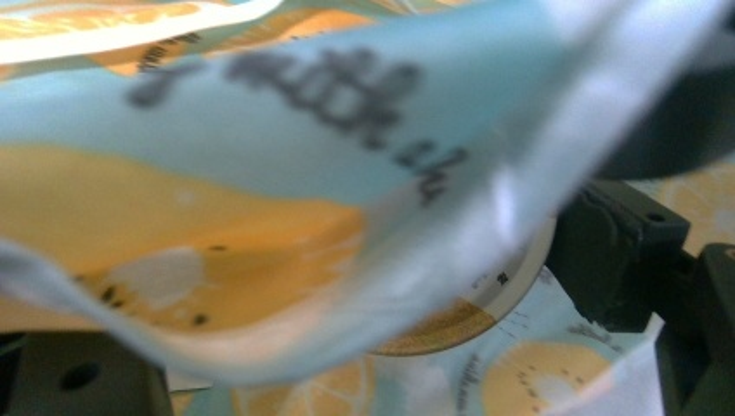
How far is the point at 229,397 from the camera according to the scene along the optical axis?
12.8 cm

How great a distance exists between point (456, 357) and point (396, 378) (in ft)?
0.077

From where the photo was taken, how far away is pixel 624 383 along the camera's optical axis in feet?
0.441

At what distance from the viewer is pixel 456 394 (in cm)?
13.2

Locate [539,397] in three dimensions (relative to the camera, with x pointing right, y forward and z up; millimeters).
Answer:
(59, 128, -65)

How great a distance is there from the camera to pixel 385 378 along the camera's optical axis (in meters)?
0.133

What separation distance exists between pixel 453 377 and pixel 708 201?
125 millimetres

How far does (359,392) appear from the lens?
13.1 cm

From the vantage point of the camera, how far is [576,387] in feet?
0.434

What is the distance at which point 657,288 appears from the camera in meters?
0.077

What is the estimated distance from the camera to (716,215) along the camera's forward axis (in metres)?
0.148

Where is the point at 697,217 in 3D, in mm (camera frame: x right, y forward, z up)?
(131, 149, -4)

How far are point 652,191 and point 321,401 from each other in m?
0.154

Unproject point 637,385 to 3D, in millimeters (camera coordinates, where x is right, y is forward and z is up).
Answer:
(97, 134, -64)

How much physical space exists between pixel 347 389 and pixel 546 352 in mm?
73

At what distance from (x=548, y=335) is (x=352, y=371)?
2.87 inches

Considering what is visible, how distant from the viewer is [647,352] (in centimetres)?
13.8
